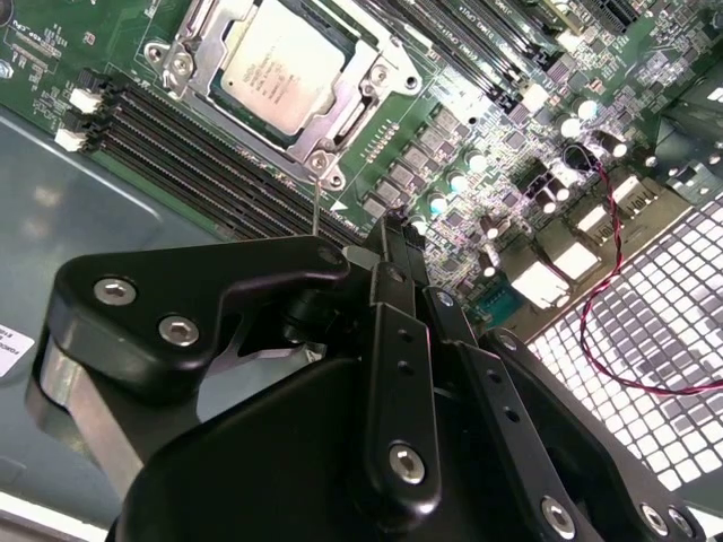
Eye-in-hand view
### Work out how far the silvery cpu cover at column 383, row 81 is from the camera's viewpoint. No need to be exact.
19 centimetres.

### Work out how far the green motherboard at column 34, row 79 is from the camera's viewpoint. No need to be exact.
20 centimetres.

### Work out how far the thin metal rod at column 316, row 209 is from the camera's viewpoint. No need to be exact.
22 centimetres.

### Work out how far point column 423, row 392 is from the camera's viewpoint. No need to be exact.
8 centimetres.

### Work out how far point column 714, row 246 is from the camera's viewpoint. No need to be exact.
16 centimetres.

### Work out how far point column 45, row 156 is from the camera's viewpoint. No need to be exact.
20 centimetres.

